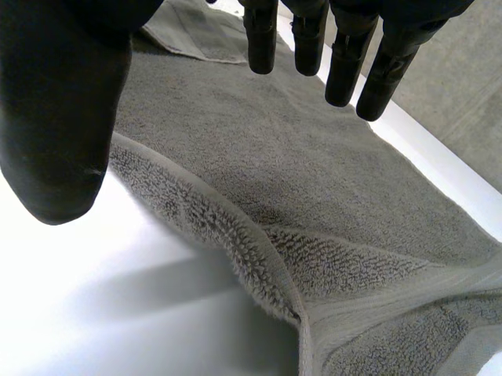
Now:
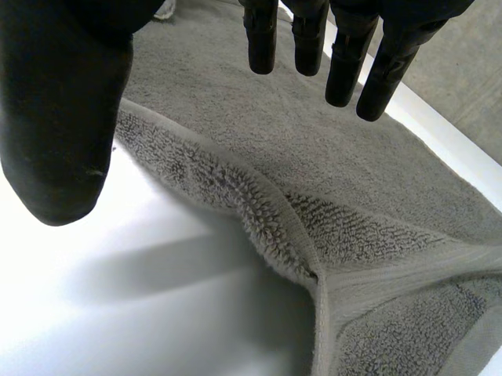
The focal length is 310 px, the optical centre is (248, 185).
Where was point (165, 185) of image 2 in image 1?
[159, 218]
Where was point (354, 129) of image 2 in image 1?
[342, 151]
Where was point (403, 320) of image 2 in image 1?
[388, 345]
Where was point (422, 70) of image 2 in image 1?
[409, 88]
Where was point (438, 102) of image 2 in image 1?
[426, 119]
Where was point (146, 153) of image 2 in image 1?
[141, 188]
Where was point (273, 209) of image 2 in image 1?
[259, 254]
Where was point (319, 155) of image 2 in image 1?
[308, 180]
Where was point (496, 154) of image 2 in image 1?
[481, 170]
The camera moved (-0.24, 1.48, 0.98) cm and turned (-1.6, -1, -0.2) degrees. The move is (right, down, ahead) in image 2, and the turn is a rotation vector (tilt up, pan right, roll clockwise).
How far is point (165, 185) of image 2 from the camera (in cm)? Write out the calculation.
Same point in image 1: (159, 218)
Lens distortion: small
Corrected for the turn = (159, 218) rotated by (1.6, 1, 0.2) degrees = (165, 209)
Disparity in y = 209 − 185 = 24 px
Pixels from centre = 209 − 185 = 24 px
Depth = (focal length × move down − pixels from centre × move ahead) ÷ disparity = (310 × 1.48 − 24 × 0.98) ÷ 24 = (458.8 − 23.52) ÷ 24 = 435.28 ÷ 24 = 18.1 cm
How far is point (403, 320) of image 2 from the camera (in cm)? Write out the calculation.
Same point in image 1: (388, 345)
Lens distortion: small
Corrected for the turn = (388, 345) rotated by (1.6, 1, 0.2) degrees = (392, 336)
Disparity in y = 336 − 320 = 16 px
Pixels from centre = 336 − 185 = 151 px
Depth = (focal length × move down − pixels from centre × move ahead) ÷ disparity = (310 × 1.48 − 151 × 0.98) ÷ 16 = (458.8 − 147.98) ÷ 16 = 310.82 ÷ 16 = 19.4 cm
